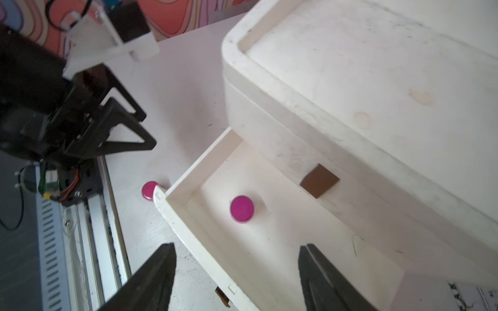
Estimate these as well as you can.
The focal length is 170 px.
remaining fingertip advance to the square brown handle? 8 cm
remaining fingertip advance to the white plastic drawer chest? 10 cm
What lateral offset separates the square brown handle from the gripper's fingertips? right by 7 cm
pointing at the white plastic drawer chest: required horizontal and vertical move right by 12 cm; up by 7 cm
